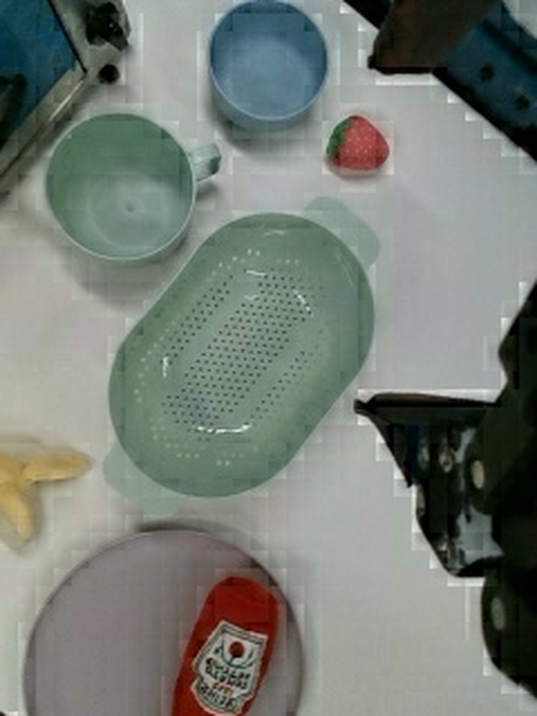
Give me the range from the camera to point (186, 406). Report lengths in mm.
Looking through the camera, point (186, 406) is about 578 millimetres away.

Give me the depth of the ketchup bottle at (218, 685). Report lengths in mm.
The z-distance from the camera to the ketchup bottle at (218, 685) is 545 millimetres.

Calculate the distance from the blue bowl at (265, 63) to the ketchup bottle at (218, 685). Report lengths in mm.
Straight-line distance, the blue bowl at (265, 63) to the ketchup bottle at (218, 685): 528 millimetres.

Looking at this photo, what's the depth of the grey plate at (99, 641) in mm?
The picture puts the grey plate at (99, 641) at a depth of 579 millimetres.

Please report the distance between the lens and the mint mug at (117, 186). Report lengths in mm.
The distance between the lens and the mint mug at (117, 186) is 606 millimetres.

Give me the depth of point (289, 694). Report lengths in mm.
Point (289, 694) sits 583 millimetres from the camera.

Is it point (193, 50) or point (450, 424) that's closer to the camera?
In this photo, of point (193, 50) and point (450, 424), the one closer to the camera is point (450, 424).

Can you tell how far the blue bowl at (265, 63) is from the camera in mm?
The camera's distance to the blue bowl at (265, 63) comes out to 624 millimetres.

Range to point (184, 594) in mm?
The camera is separated from point (184, 594) by 585 millimetres.

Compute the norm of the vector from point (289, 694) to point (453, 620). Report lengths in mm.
The straight-line distance between point (289, 694) and point (453, 620) is 157 millimetres.

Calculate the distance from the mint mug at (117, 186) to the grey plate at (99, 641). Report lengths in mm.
distance from the mint mug at (117, 186) to the grey plate at (99, 641) is roughly 388 millimetres

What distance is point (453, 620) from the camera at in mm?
Relative to the camera, point (453, 620) sits at a depth of 612 millimetres.

